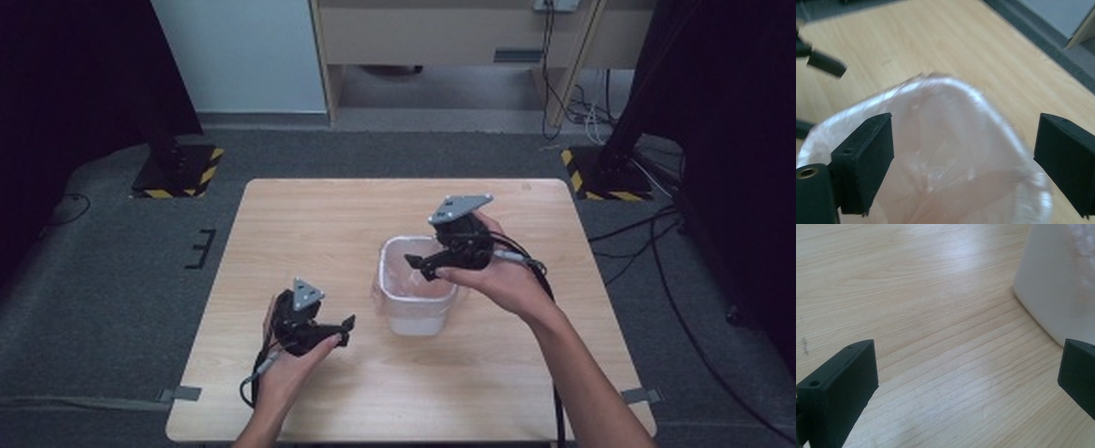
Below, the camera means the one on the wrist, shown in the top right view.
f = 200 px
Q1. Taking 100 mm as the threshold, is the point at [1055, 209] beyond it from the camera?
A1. Yes.

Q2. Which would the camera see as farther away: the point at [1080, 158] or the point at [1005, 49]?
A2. The point at [1005, 49].

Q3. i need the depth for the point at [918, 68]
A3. 371 mm.

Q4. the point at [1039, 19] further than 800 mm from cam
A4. Yes.

